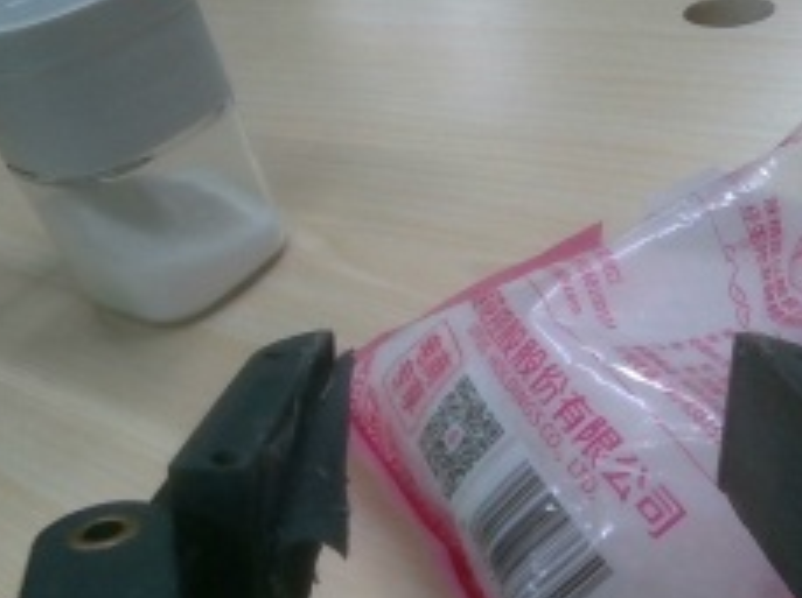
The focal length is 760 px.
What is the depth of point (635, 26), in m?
0.436
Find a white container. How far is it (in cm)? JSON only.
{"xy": [71, 43], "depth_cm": 22.1}
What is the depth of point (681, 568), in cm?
13.3
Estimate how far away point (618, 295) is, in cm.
17.0
